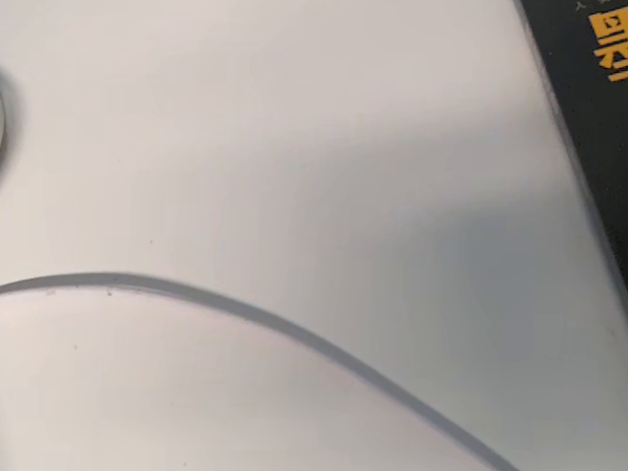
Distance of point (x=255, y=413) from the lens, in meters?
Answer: 0.228 meters
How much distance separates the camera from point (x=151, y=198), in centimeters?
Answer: 26.7 centimeters
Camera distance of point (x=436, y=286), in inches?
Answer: 9.0 inches
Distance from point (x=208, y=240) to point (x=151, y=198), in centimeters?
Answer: 3.4 centimeters
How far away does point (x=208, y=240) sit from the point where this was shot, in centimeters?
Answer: 25.4 centimeters
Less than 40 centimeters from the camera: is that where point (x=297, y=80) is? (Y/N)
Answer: Y
